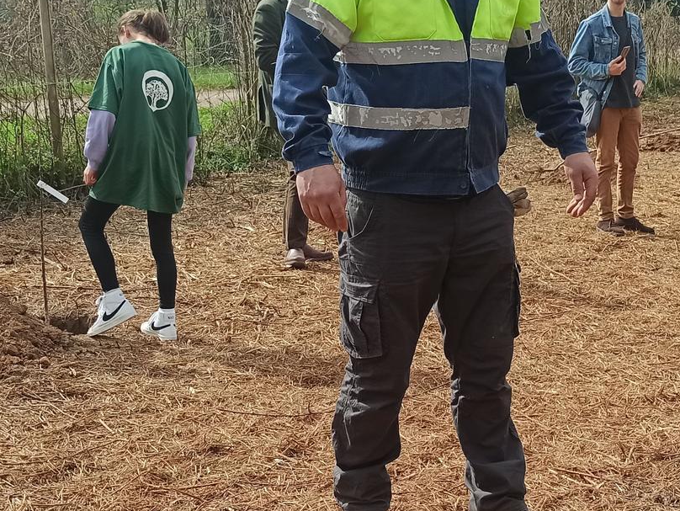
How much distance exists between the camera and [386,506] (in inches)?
143

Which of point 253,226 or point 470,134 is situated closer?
point 470,134

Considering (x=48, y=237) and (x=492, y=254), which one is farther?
(x=48, y=237)

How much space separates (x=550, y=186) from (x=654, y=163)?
225 centimetres

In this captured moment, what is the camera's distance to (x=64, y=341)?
616 cm

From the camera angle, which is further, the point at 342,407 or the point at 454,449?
the point at 454,449

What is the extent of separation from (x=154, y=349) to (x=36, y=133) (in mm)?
5024

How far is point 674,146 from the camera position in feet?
46.0

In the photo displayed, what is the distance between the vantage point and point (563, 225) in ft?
30.8

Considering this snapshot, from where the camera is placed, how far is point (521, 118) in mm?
15277

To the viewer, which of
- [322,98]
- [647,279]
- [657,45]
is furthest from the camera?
[657,45]

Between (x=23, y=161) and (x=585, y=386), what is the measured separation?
6681 millimetres

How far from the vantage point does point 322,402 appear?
5227 mm

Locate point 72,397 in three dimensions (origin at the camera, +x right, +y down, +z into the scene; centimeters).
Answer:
(-132, 72, 539)

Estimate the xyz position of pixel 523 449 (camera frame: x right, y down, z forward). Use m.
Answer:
(0.77, 0.81, 4.34)

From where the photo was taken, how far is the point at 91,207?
6.30m

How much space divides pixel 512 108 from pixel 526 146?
1.55 meters

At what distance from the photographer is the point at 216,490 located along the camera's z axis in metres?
4.21

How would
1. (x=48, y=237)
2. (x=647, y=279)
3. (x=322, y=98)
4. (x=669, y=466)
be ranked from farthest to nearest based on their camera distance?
(x=48, y=237), (x=647, y=279), (x=669, y=466), (x=322, y=98)

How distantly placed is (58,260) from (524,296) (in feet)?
12.0

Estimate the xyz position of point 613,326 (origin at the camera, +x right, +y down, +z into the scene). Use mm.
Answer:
(1694, 436, 6433)

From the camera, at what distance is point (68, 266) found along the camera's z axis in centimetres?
817

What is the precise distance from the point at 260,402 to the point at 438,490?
1.42 m
